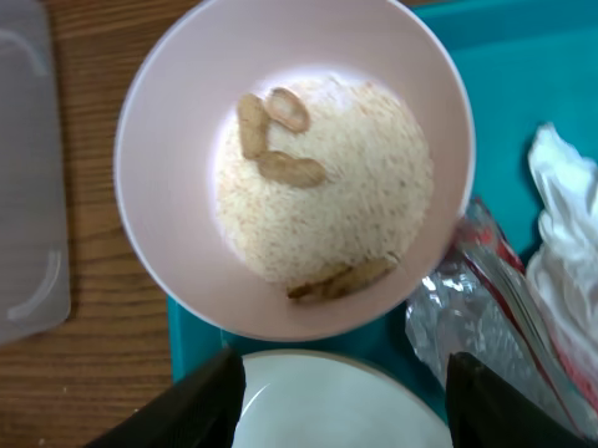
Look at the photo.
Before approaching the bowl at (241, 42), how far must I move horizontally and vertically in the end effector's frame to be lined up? left by 1.5 in, then up by 2.6 in
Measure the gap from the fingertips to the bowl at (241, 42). roughly 4.9 in
